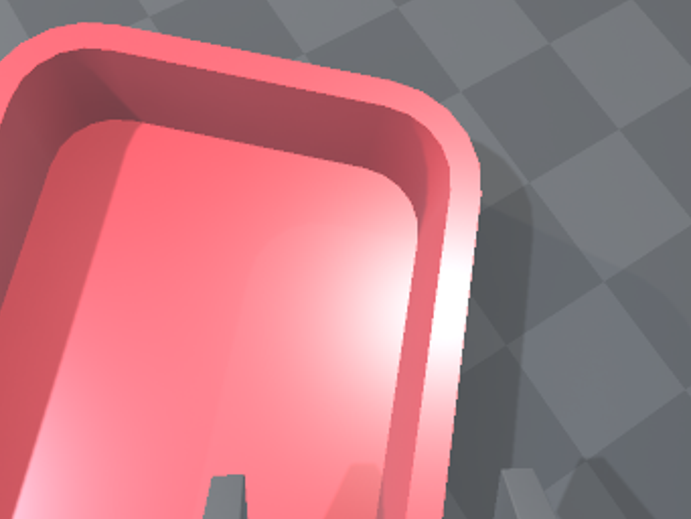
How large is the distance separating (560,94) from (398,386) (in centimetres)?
8.6

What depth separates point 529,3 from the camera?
0.19 meters

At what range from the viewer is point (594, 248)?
6.84 inches

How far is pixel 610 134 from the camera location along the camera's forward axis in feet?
0.60

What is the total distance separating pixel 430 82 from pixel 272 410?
0.09 m

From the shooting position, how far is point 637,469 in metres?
0.16

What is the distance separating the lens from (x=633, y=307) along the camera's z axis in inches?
6.72

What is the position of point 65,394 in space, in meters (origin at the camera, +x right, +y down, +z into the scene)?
(-0.057, 0.027, 0.147)

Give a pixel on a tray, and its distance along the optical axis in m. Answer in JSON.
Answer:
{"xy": [163, 343], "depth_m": 0.153}

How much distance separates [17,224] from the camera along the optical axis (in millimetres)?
149

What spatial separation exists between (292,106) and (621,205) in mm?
84

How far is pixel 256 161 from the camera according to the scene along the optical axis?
0.548 feet

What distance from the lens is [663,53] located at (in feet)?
0.63

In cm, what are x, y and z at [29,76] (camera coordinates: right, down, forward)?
(-6.0, -3.5, 13.6)

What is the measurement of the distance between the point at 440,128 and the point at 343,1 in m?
0.06
